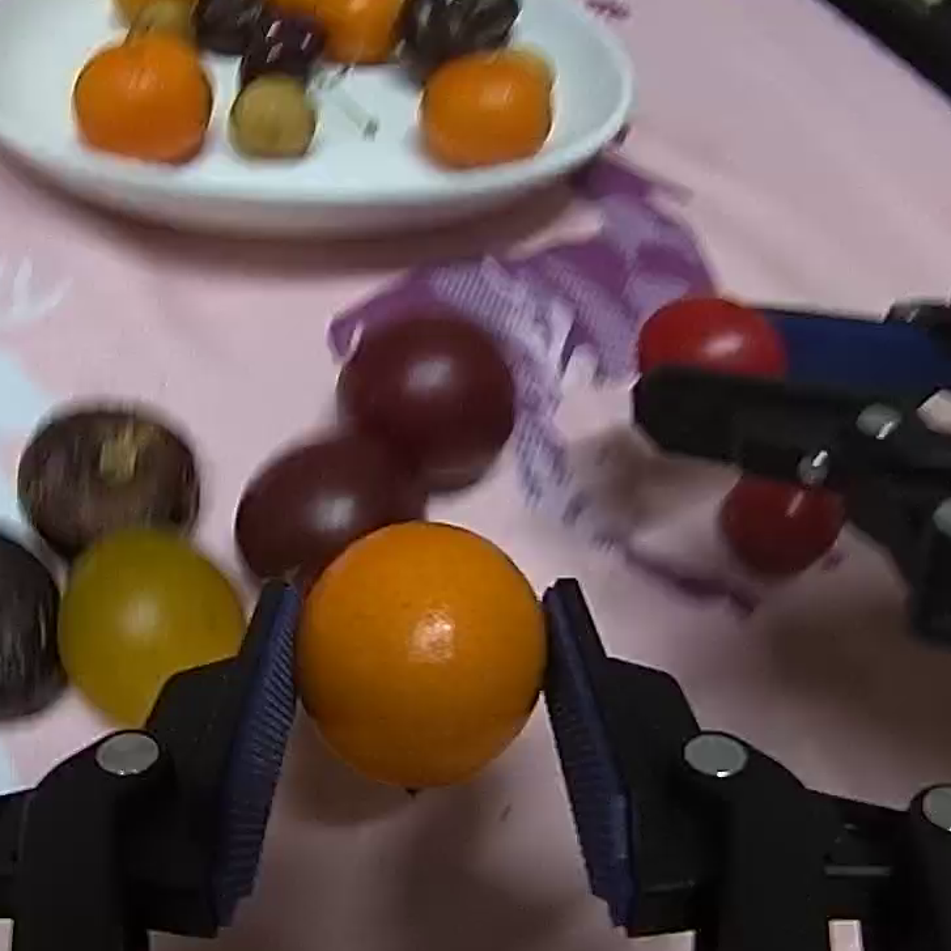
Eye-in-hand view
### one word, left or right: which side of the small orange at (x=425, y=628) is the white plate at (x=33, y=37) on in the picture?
Left

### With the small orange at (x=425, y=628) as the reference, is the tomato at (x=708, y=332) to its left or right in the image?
Right

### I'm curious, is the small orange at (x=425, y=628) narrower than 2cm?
Nope

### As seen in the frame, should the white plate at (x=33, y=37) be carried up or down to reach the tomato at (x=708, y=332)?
Down

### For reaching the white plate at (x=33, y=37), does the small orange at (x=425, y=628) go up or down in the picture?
Up

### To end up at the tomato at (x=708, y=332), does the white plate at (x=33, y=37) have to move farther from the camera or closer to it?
Closer

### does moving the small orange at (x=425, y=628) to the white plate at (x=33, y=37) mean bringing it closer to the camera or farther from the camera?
Farther

